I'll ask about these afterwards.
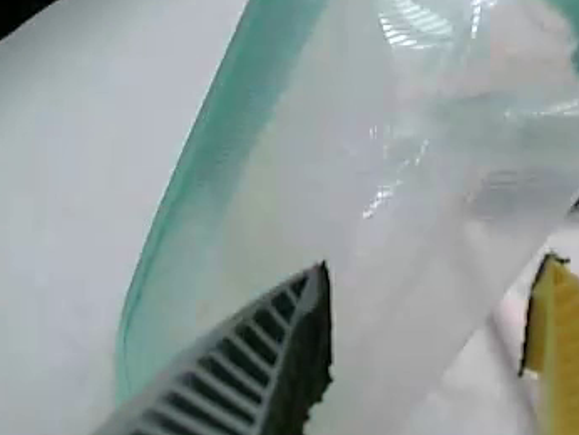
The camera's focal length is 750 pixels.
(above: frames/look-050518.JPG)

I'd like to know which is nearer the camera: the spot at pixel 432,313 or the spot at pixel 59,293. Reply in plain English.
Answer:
The spot at pixel 432,313 sits closer.
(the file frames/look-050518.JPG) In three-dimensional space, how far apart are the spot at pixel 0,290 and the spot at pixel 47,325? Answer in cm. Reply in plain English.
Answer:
That's roughly 4 cm.
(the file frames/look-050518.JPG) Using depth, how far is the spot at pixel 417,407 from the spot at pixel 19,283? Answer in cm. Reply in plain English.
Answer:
It's about 20 cm.
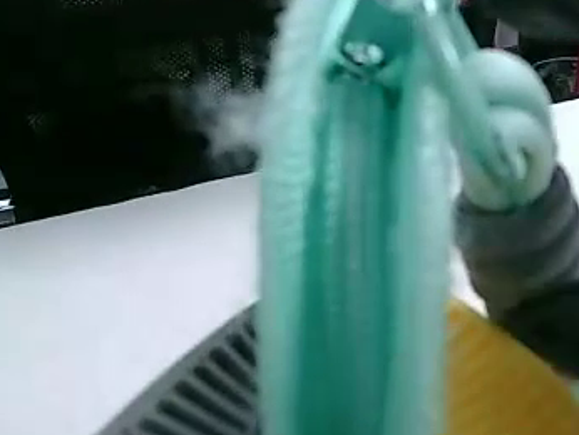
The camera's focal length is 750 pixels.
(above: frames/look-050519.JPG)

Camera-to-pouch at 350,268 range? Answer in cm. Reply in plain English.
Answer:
Maybe 10 cm.
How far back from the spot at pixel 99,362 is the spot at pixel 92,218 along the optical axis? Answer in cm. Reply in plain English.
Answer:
The spot at pixel 92,218 sits 13 cm further back.
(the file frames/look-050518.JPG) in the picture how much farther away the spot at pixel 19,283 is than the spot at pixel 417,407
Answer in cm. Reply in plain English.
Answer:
Roughly 10 cm farther from the camera.
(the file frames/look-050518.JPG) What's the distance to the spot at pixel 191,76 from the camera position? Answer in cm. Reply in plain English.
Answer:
Maybe 40 cm.
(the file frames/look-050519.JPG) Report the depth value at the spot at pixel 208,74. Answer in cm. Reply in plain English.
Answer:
Maybe 57 cm.
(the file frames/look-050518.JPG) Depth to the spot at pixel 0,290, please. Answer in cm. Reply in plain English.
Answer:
Roughly 36 cm from the viewpoint.
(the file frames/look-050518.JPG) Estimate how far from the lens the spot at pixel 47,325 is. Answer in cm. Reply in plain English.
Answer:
Looks like 34 cm.
